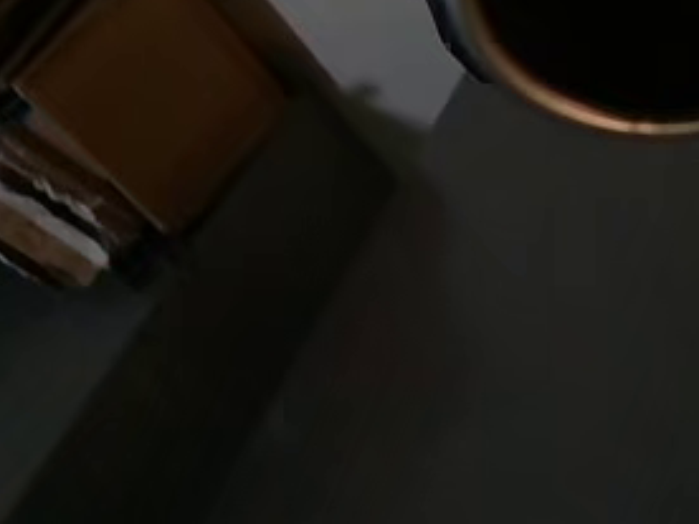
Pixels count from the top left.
Query: Could you estimate how far the surface at (330, 77) is from the camera? A rough figure will do. Write numbers in words.
Result: One hundred thirty-five centimetres
Query: which is nearer, the surface at (8, 499) or the surface at (381, 94)
Result: The surface at (8, 499)
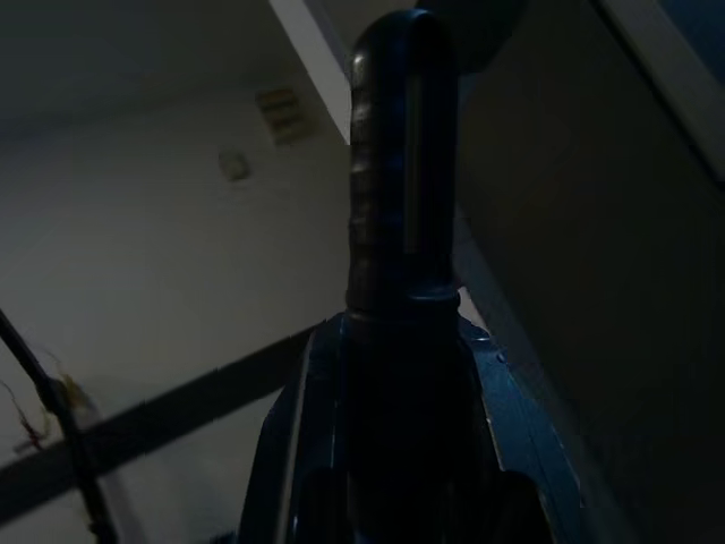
Query: Could you estimate how far the surface at (284, 452) is from the camera? A rough figure will do. Write numbers in words.
Result: Six centimetres
Query: which is nearer, the surface at (340, 377) or the surface at (537, 168)
Result: The surface at (340, 377)
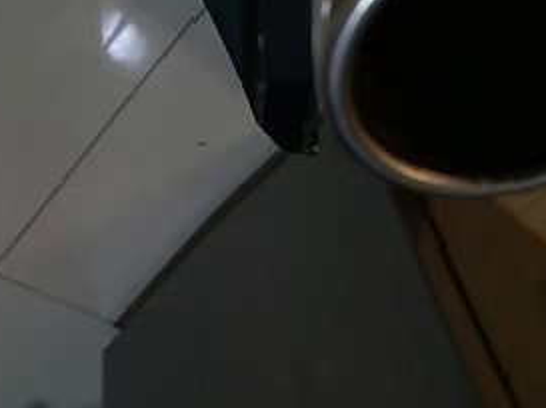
Query: Could you estimate how far the surface at (71, 179) is from the camera? A rough figure will do. Write numbers in words.
Result: Ninety-eight centimetres
Query: which is nearer, the surface at (45, 271) or the surface at (3, 33)
Result: The surface at (3, 33)
